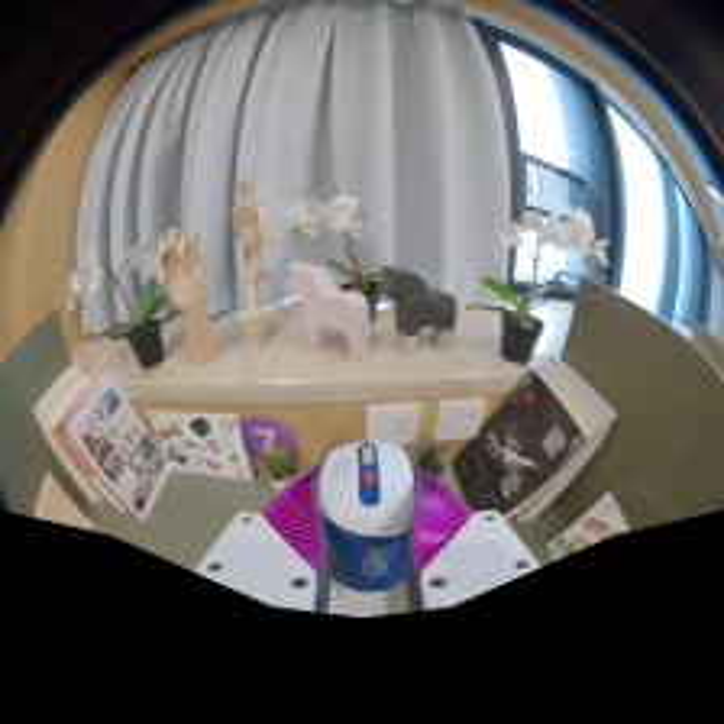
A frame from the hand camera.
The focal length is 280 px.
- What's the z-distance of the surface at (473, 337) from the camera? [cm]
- Roughly 56 centimeters.
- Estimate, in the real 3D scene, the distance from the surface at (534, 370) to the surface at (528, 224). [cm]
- Roughly 25 centimeters.
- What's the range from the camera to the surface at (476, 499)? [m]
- Roughly 0.42 meters.
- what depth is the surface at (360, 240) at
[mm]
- Roughly 656 millimeters.
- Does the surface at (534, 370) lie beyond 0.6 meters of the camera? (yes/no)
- No.
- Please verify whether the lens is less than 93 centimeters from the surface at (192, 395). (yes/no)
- Yes.
